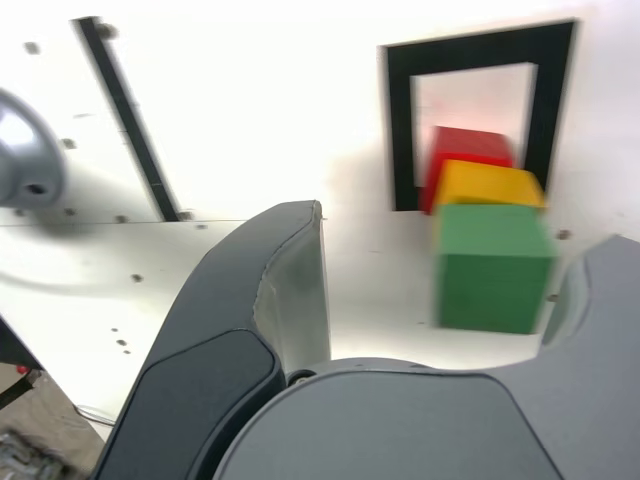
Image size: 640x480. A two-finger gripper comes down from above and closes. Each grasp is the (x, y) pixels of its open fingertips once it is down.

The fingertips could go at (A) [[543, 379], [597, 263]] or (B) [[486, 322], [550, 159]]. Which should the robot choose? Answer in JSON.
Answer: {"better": "B", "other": "misses"}

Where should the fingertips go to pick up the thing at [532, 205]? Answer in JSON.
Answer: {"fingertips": [[389, 217], [571, 264]]}

